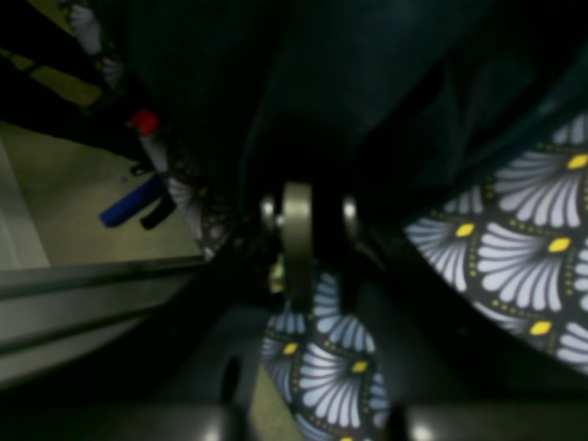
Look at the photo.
What's the z-distance of the spot at pixel column 235, row 309 from the camera? (Unit: millimeters)
From the lens, the spot at pixel column 235, row 309 is about 70 mm away.
What's the z-distance of the spot at pixel column 427, row 233 from the camera? (Unit: millimeters)
From the lens, the spot at pixel column 427, row 233 is about 117 mm away.
What's the z-distance of the spot at pixel column 234, row 337 from the camera? (Unit: millimeters)
From the lens, the spot at pixel column 234, row 337 is about 72 mm away.
What's the z-distance of the spot at pixel column 491, row 114 from the camera? (Unit: millimeters)
From the lens, the spot at pixel column 491, row 114 is about 100 mm away.
What's the z-distance of the spot at pixel column 516, row 200 from the camera? (Unit: millimeters)
From the lens, the spot at pixel column 516, row 200 is about 106 mm away.
What's the z-distance of the spot at pixel column 441, row 231 from the camera? (Unit: millimeters)
From the lens, the spot at pixel column 441, row 231 is about 115 mm away.
So how far away from us is the spot at pixel column 473, row 308 in this picture? (Unit: millimeters)
The z-distance from the camera to the spot at pixel column 473, row 308 is 62 mm.
